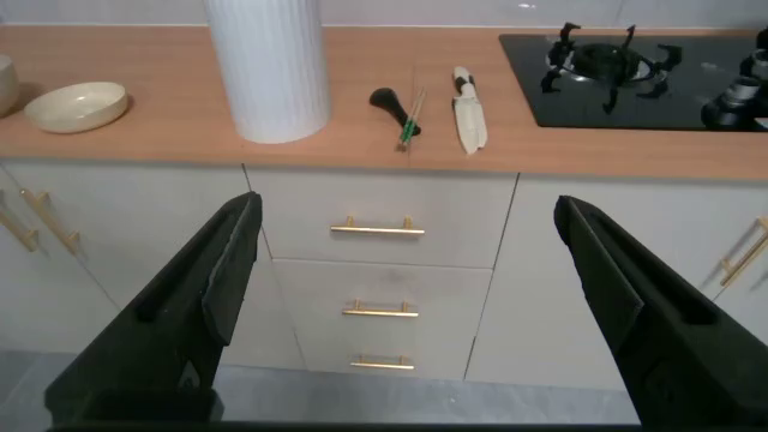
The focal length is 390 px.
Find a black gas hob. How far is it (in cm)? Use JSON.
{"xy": [684, 83], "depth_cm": 68.1}
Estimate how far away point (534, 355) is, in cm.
87.4
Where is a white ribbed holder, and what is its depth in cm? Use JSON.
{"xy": [265, 30], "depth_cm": 44.5}
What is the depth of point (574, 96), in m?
0.643
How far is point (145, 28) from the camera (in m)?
0.976
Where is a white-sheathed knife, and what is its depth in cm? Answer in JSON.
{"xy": [468, 108], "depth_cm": 58.6}
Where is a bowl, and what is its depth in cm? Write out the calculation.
Location: (9, 79)
Endpoints: (9, 59), (9, 109)
Size in pixels = 109 − 59 = 50 px
Physical size ≈ 7.6 cm
Depth = focal length × physical size ÷ size in pixels = 390 × 7.6 ÷ 50 = 59.3 cm
